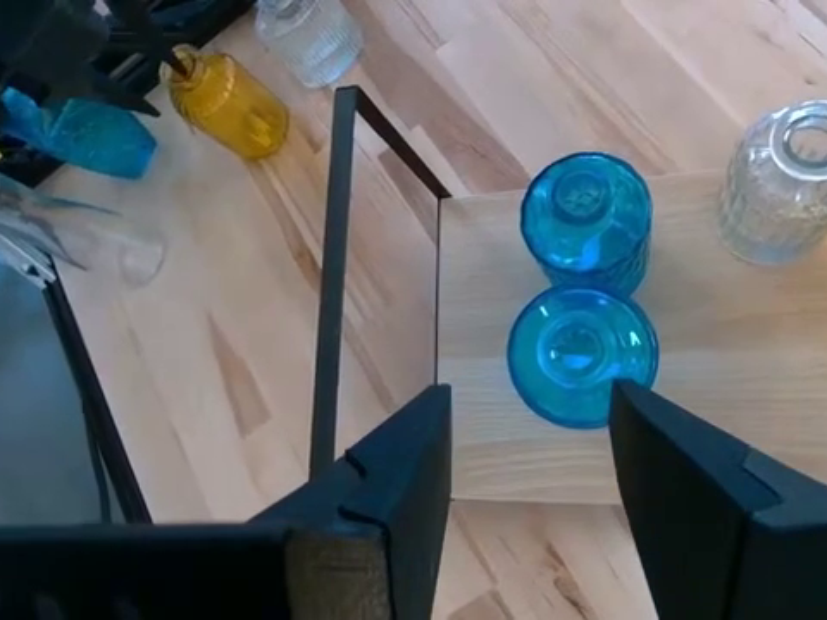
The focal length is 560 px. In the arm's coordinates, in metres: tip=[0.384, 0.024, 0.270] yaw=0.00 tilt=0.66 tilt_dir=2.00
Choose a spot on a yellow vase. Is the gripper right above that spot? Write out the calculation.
Yellow vase: at (230, 105)
Spot straight below the gripper: (627, 434)
Error right in the image ≈ -0.269 m
Error up in the image ≈ 0.240 m
Image right, in the arm's axes = (cos(yaw), sin(yaw)) = (cos(0.00), sin(0.00)) = (1.000, 0.000)
Image up, in the arm's axes = (-sin(yaw), cos(yaw)) = (0.000, 1.000)
Move = error right · image right + error up · image up = -0.269 · (1.000, 0.000) + 0.240 · (0.000, 1.000) = (-0.269, 0.240) m
Goal = tip + move = (0.384, 0.024) + (-0.269, 0.240) = (0.115, 0.264) m
Length of the move = √((-0.269)² + 0.240²) = 0.361 m
Lined up (within 0.02 m)? 0.361 ≥ 0.02, so no
